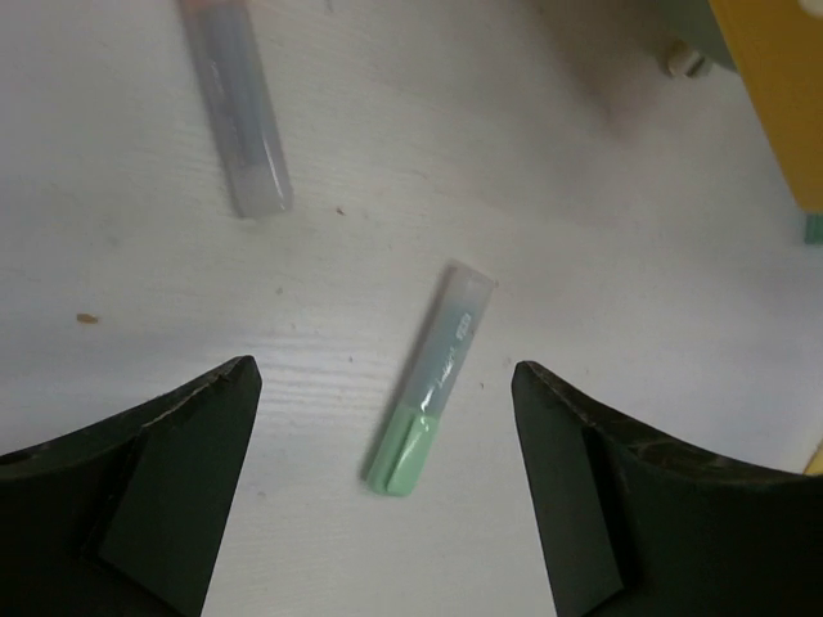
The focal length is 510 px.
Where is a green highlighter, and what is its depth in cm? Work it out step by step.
Position in the image: (395, 469)
Edge pixels: (387, 493), (473, 270)
Size in the image = √((473 - 387)² + (493 - 270)²) = 239 px
Physical size ≈ 11.5 cm
Depth = focal length · physical size / size in the image = 510 · 11.5 / 239 = 24.5 cm
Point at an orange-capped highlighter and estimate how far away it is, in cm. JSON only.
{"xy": [219, 25], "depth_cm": 17.3}
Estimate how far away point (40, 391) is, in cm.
17.9
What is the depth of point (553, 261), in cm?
28.2
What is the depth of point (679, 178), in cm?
31.9
